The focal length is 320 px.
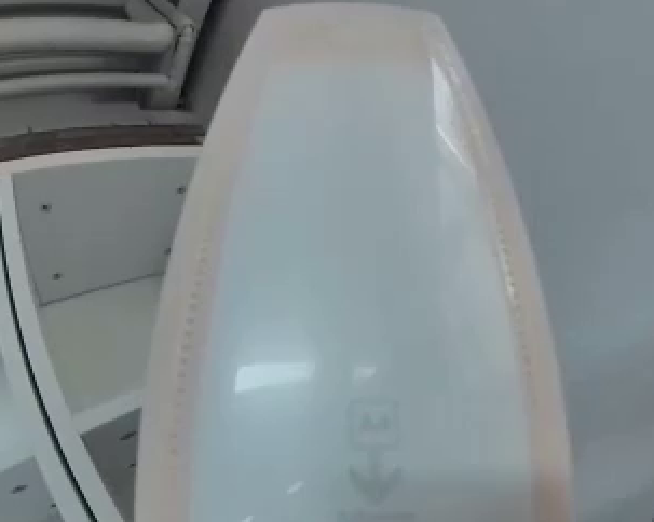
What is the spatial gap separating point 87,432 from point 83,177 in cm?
31.7

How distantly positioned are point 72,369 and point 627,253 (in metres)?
0.884

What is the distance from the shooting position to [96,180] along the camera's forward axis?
0.380 meters

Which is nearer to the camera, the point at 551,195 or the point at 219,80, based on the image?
the point at 551,195

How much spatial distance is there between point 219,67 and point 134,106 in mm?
328

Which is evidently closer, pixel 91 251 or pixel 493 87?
pixel 91 251

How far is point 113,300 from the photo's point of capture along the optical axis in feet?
1.655

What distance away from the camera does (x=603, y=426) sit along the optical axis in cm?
41.6

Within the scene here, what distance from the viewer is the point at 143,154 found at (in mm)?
410

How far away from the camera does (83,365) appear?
41.9cm

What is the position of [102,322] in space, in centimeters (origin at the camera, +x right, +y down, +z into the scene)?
(-36.5, 8.1, 47.4)

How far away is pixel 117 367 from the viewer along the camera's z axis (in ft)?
1.448

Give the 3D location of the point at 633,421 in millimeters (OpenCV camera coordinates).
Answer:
(536, 245, 376)

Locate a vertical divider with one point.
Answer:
(18, 352)

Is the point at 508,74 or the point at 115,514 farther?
the point at 508,74

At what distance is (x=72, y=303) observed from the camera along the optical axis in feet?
1.541

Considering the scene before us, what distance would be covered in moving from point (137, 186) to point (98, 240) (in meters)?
0.103

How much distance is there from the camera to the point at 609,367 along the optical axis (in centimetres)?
42.8
